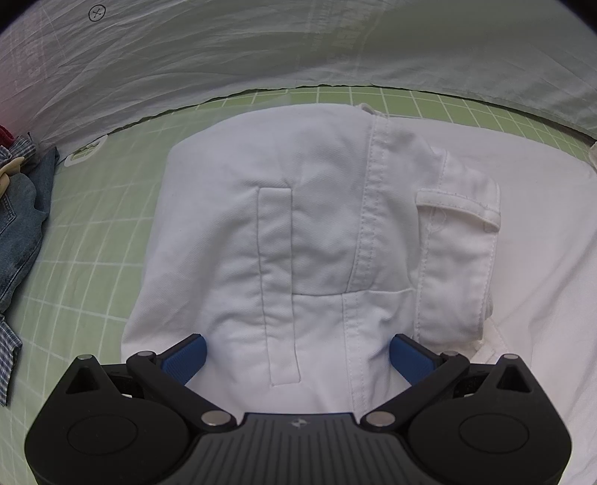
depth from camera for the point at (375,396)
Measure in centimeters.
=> 13 cm
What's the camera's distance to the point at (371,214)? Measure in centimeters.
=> 12 cm
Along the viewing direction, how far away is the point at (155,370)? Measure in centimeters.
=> 8 cm
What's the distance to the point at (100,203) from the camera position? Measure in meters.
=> 0.24 m
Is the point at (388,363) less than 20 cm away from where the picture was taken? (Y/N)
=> Y
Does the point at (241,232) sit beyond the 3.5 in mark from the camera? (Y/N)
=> Y
